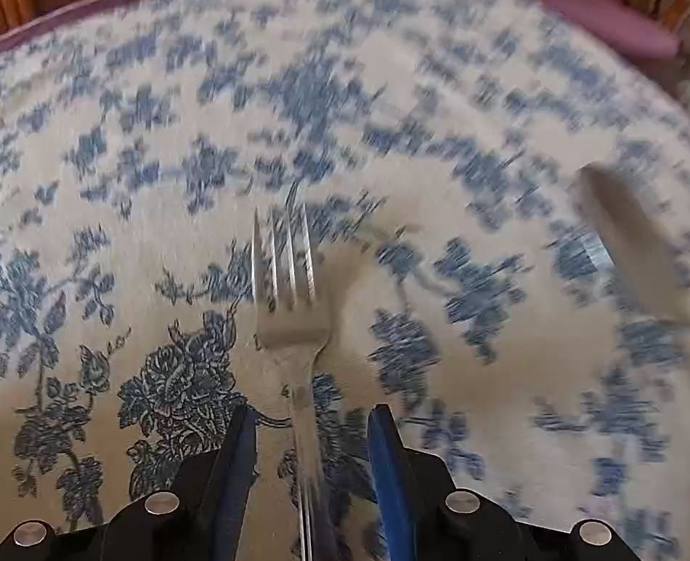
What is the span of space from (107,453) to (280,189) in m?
0.135

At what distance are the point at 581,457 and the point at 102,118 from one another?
0.310 m

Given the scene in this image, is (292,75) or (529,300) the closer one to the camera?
(529,300)

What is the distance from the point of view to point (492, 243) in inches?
7.43

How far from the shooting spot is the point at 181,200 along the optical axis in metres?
0.197

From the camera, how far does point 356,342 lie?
0.519ft

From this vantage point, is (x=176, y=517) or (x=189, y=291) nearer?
(x=176, y=517)

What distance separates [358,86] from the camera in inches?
10.21

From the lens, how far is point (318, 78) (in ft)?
0.866

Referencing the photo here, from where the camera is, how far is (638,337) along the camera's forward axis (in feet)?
0.537

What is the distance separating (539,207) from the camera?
0.204 m

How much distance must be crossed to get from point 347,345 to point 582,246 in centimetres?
12.3

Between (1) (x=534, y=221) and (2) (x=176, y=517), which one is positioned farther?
(1) (x=534, y=221)

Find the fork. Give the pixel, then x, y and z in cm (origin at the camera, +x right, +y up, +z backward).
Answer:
(303, 431), at (-1.3, -4.9, -13.8)

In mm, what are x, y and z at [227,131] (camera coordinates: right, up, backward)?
(-63, 82, -229)

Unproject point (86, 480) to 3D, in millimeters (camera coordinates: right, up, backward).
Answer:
(-87, -67, -122)

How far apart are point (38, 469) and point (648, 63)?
113.0cm

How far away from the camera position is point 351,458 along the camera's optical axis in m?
0.134
